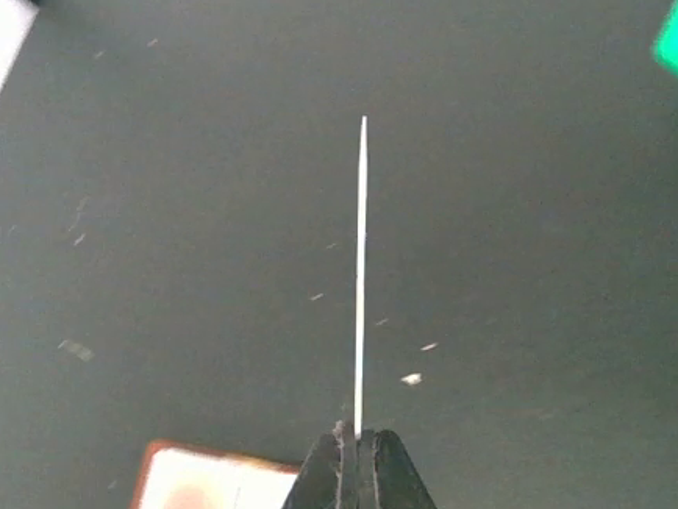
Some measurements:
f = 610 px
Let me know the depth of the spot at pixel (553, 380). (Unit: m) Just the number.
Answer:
0.268
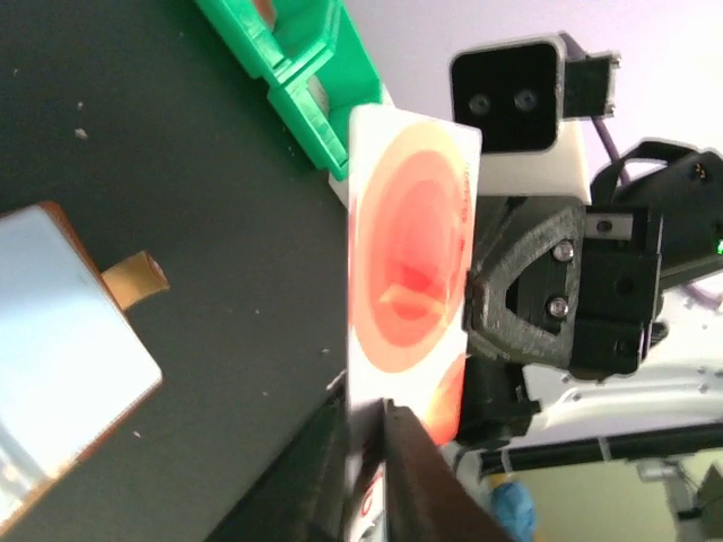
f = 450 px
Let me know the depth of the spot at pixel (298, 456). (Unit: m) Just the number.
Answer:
0.068
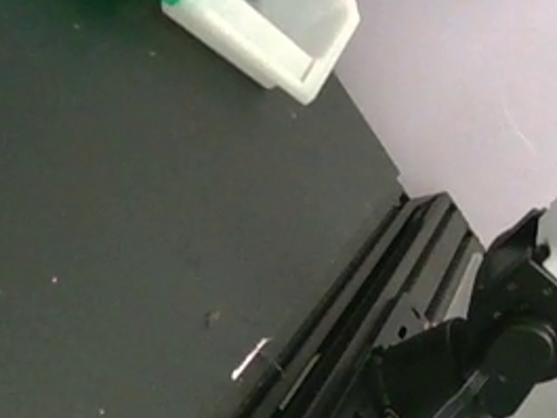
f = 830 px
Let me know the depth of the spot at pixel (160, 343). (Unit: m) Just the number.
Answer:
0.383
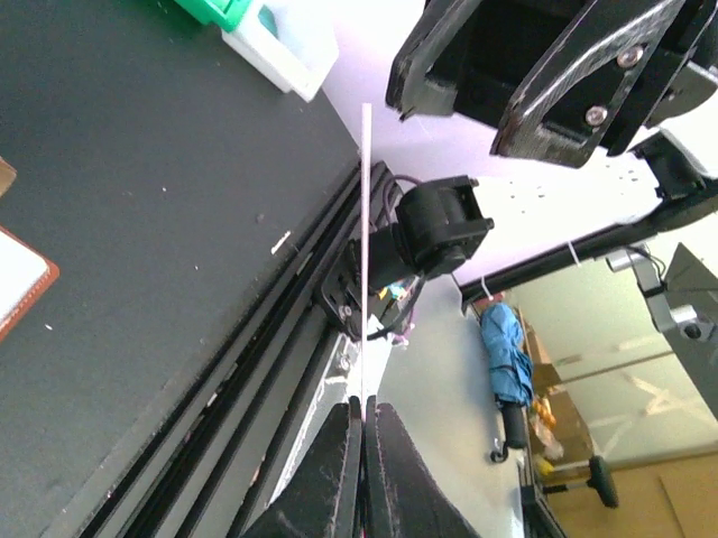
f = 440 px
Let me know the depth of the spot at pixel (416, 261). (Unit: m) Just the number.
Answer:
0.433
